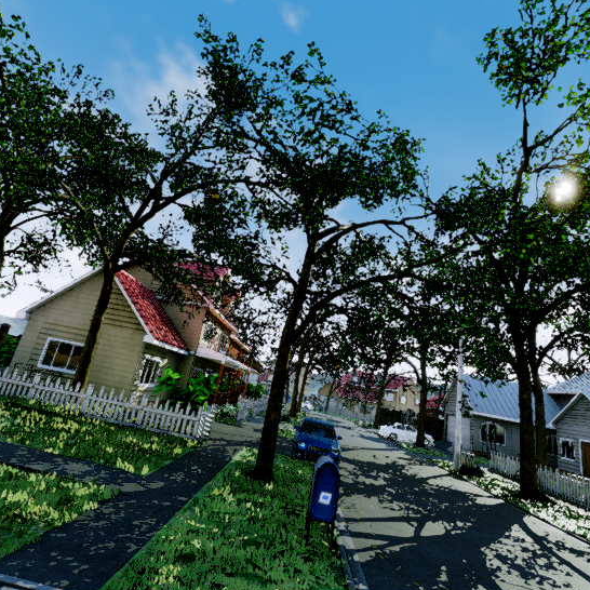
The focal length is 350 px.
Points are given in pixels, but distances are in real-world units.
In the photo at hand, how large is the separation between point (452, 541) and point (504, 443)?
25639 millimetres

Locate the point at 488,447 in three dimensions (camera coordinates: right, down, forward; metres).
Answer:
(14.50, 11.39, 26.71)

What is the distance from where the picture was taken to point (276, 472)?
10.1 metres

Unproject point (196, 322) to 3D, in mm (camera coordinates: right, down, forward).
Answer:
(-6229, 1674, 21634)

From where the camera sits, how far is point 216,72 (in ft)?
34.0

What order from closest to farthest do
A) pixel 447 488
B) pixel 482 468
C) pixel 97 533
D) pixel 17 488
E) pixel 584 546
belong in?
pixel 97 533 → pixel 17 488 → pixel 584 546 → pixel 447 488 → pixel 482 468

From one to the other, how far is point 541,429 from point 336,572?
851 inches

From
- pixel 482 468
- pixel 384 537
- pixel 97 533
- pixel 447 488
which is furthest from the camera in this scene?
pixel 482 468

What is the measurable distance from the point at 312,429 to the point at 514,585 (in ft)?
30.1

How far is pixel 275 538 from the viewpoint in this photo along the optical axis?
19.2ft

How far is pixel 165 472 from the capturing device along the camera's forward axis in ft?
26.4

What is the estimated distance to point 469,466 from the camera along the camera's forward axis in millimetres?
17767

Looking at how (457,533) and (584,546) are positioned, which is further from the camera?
(584,546)

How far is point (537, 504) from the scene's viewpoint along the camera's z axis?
13.4 metres

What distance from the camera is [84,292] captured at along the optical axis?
17.0 meters

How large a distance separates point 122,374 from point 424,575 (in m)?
14.3

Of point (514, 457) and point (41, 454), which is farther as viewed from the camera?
point (514, 457)

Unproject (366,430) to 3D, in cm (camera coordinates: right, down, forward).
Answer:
(772, 1459, 3825)

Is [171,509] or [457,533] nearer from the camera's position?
[171,509]

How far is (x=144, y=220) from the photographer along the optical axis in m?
15.0

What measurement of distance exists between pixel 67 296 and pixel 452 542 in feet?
59.6

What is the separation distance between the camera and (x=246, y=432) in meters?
16.9

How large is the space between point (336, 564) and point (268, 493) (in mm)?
2959
